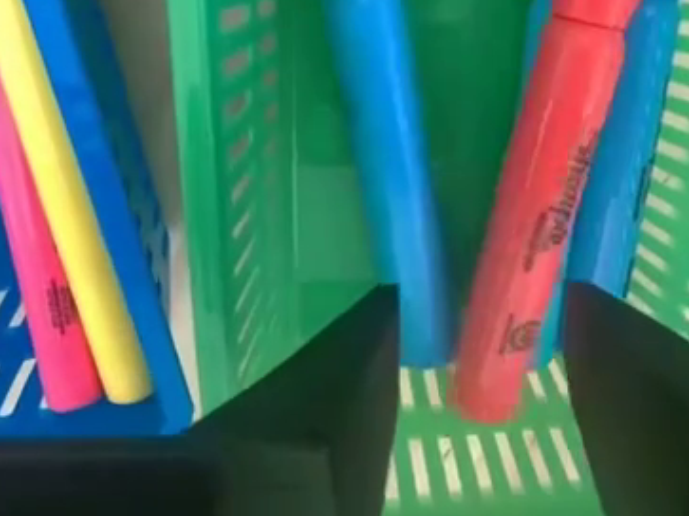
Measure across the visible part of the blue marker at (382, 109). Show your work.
Real span ≈ 1.5 cm
Endpoints: (349, 115), (420, 103)
Apparent span = √((420 − 349)² + (115 − 103)²) = 72 px
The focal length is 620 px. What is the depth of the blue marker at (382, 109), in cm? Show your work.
Distance from the camera = focal length × real span ÷ apparent span = 620 × 1.5 ÷ 72 = 12.9 cm
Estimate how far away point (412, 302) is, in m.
0.137
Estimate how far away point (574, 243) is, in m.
0.149
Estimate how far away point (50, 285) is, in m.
0.101
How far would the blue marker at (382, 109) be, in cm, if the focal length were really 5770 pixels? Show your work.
Distance from the camera = focal length × real span ÷ apparent span = 5770 × 1.5 ÷ 72 = 120.2 cm
